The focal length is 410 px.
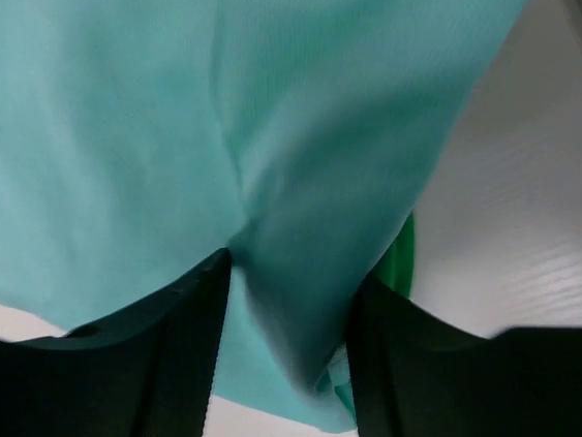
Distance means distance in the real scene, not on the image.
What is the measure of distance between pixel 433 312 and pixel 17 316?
292 mm

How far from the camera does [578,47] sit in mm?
143

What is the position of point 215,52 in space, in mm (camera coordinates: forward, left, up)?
(146, 28, 61)

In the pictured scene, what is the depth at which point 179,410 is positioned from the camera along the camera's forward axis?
0.301ft

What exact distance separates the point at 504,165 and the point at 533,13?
57 mm

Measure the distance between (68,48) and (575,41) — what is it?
199mm

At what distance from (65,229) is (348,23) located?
0.554 feet

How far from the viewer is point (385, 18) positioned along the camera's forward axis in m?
0.12

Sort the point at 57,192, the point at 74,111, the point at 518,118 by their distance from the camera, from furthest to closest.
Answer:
the point at 57,192, the point at 74,111, the point at 518,118

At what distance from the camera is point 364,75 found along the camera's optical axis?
4.90 inches

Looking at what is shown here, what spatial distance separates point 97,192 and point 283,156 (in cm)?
10.0

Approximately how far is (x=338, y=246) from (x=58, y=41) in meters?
0.14

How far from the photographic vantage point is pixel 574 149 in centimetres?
15.4

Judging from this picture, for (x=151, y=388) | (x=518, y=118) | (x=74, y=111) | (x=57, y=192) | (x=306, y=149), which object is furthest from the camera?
(x=57, y=192)

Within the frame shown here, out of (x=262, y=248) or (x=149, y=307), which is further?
(x=262, y=248)

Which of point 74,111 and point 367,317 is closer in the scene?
point 367,317

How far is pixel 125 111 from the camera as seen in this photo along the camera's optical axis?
0.562 ft

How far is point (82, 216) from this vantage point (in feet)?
0.65

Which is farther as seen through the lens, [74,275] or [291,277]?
[74,275]

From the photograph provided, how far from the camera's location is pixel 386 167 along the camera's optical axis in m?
0.13

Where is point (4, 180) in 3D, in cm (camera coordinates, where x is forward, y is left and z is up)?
(21.0, 14.8, 2.0)

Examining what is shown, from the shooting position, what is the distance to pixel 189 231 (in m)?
0.18

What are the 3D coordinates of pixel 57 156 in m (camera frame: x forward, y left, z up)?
(0.191, 0.110, 0.029)
